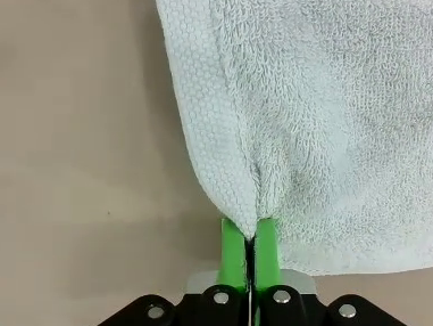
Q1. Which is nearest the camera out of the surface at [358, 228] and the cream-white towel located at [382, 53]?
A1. cream-white towel located at [382, 53]

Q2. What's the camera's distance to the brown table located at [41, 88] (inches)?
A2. 5.5

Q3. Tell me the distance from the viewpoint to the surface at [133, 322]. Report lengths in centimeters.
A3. 9.6

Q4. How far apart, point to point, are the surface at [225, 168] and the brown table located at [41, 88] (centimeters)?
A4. 7.3

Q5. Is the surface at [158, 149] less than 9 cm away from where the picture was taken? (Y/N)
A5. N.

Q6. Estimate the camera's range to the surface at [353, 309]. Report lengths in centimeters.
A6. 9.7

